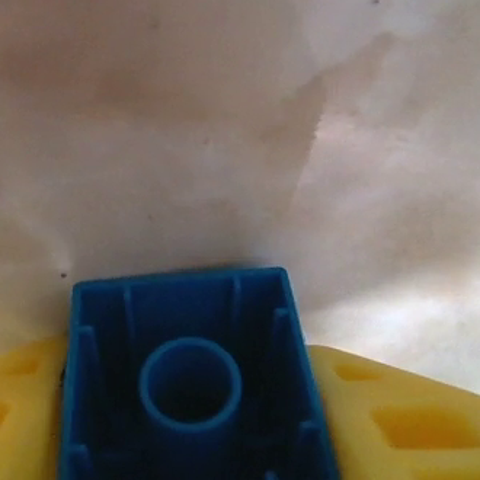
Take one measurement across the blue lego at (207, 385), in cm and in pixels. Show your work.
True size ≈ 3.0 cm
Endpoints: (64, 385), (314, 385)
Size in the image = 314 - 64 = 250 px
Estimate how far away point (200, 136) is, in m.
0.07
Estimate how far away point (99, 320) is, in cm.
8.3
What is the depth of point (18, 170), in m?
0.07
